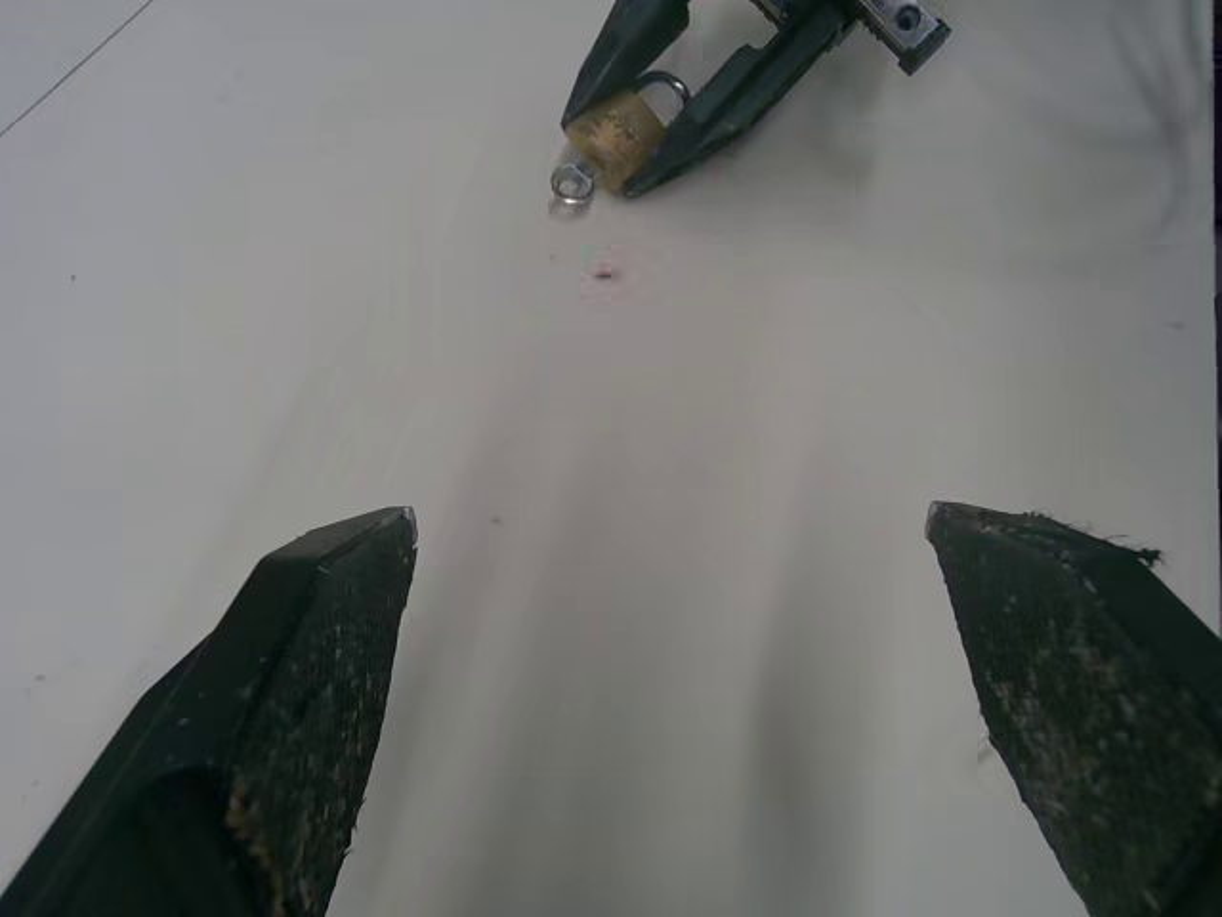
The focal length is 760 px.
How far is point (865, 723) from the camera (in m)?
0.156
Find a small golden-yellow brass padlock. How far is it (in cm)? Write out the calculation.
Pixel: (617, 134)
Endpoints: (591, 159), (652, 113)
Apparent span = √((652 − 591)² + (159 − 113)²) = 76 px
True span ≈ 2.2 cm
Distance = focal length × true span / apparent span = 760 × 2.2 / 76 = 22.0 cm
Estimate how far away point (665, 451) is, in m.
0.187
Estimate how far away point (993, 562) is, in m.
0.086
